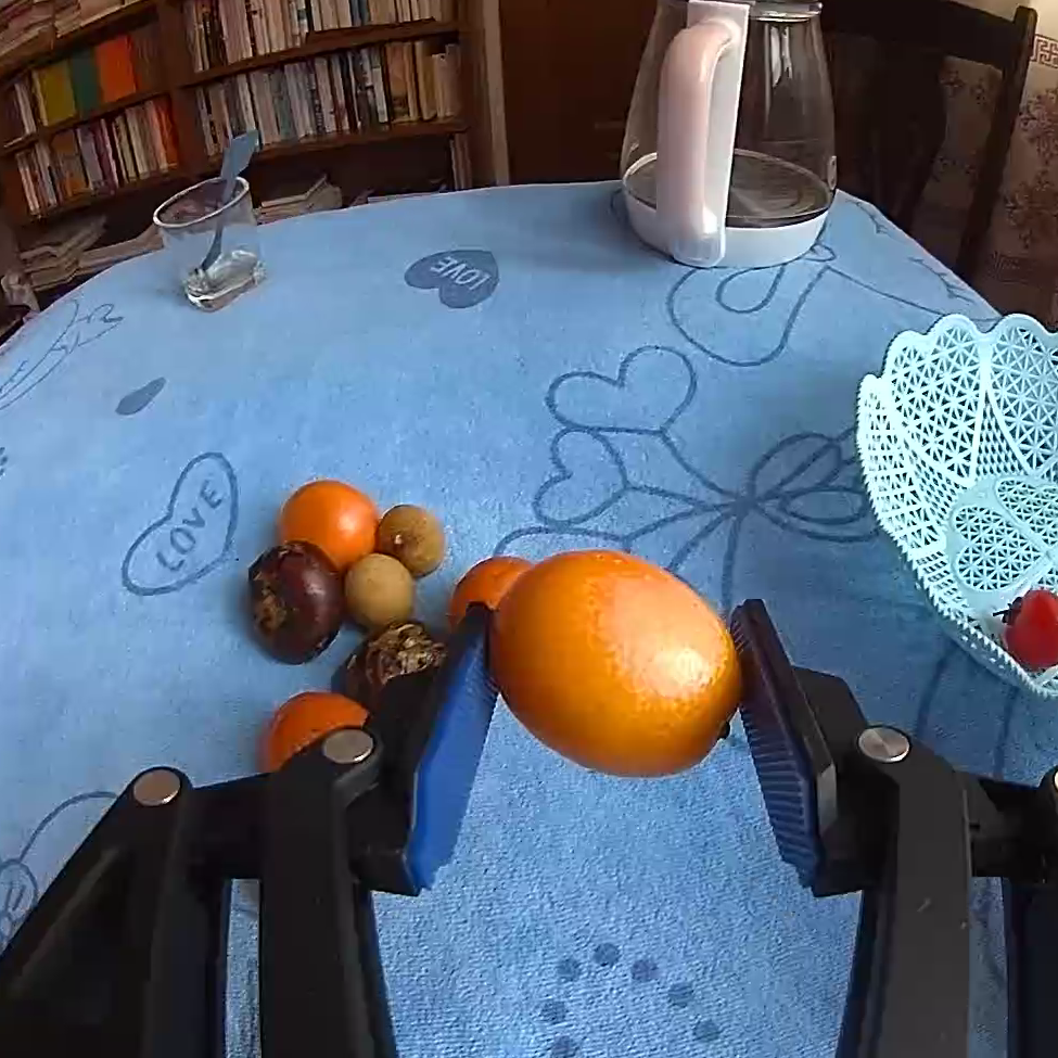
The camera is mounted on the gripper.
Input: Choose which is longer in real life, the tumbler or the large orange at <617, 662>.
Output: the tumbler
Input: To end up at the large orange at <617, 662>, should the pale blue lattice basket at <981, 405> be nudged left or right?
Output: left
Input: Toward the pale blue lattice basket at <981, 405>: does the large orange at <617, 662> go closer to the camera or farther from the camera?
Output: farther
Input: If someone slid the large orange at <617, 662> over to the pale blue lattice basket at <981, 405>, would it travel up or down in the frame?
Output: up
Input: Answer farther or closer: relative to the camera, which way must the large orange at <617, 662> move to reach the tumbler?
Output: farther
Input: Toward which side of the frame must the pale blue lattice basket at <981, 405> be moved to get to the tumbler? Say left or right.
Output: left
